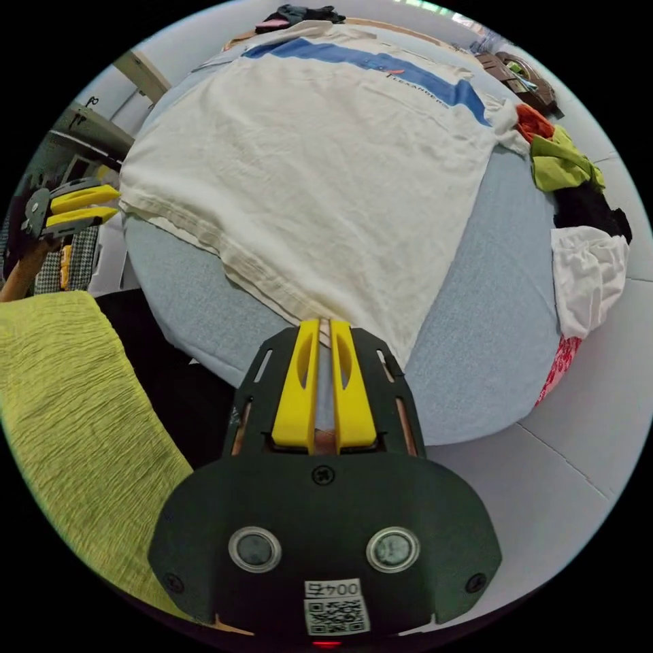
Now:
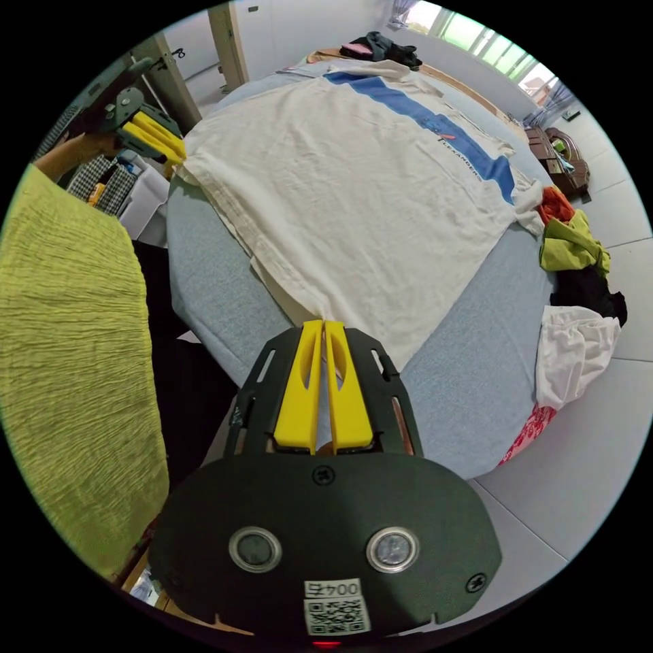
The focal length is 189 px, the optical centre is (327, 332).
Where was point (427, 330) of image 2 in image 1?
[434, 286]
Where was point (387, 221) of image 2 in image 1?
[356, 174]
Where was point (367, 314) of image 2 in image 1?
[363, 286]
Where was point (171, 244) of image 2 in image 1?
[141, 280]
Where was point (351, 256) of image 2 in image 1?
[326, 226]
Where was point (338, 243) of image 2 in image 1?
[307, 216]
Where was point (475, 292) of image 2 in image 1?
[477, 229]
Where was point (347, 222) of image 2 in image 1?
[311, 189]
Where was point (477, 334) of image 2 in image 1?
[490, 276]
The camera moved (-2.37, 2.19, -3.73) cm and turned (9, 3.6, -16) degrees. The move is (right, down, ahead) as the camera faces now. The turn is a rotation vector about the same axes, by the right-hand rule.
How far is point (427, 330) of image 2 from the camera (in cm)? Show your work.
In image 1: (434, 286)
Lens distortion: too large to triangulate
Estimated depth ≈ 34.5 cm
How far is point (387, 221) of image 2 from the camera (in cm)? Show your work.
In image 1: (356, 174)
Lens distortion: too large to triangulate
Estimated depth ≈ 33.4 cm
